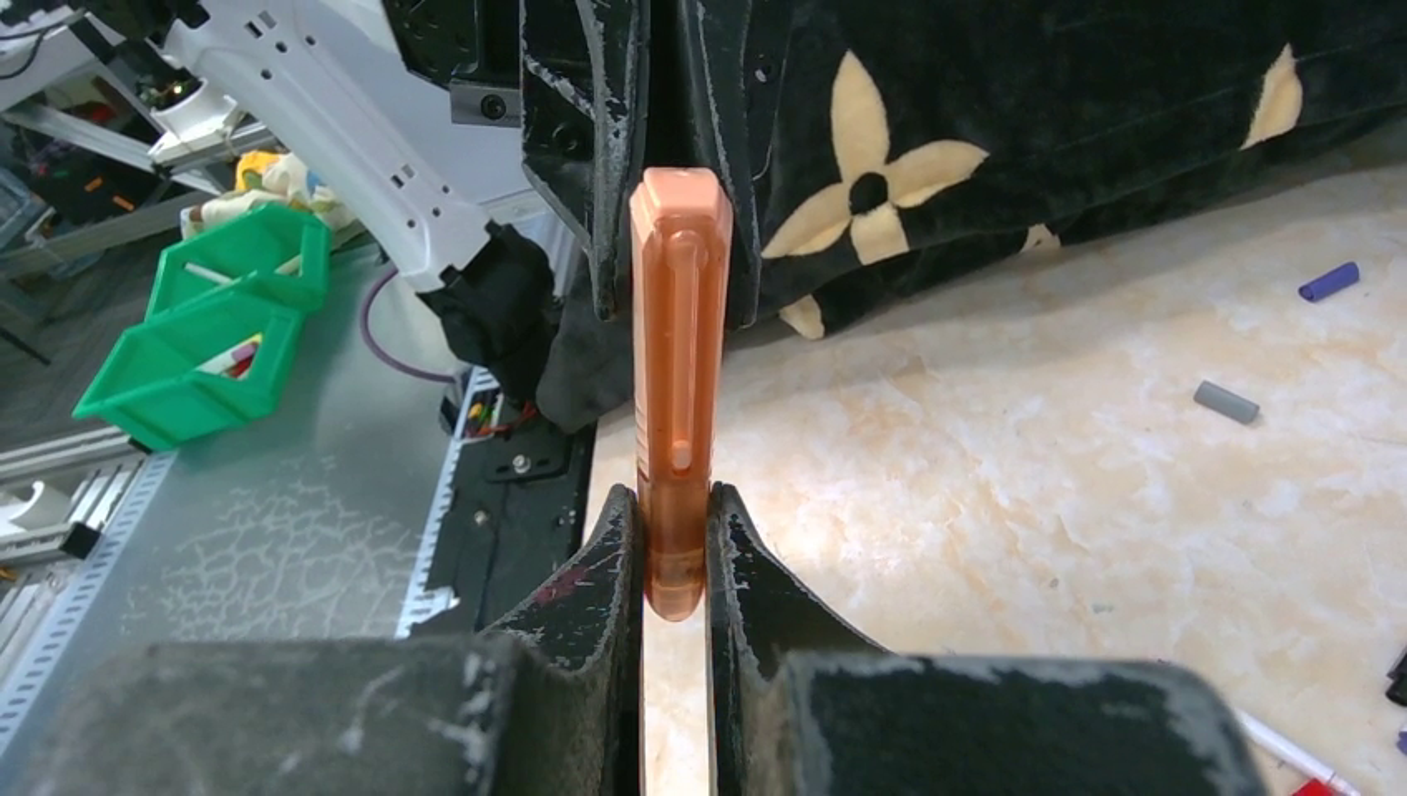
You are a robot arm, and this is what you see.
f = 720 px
The width of the orange highlighter located at <681, 211> is 12 mm.
In camera coordinates, the orange highlighter located at <681, 211> has a depth of 94 mm.
In camera coordinates, the white pen located at <1273, 742> has a depth of 315 mm.
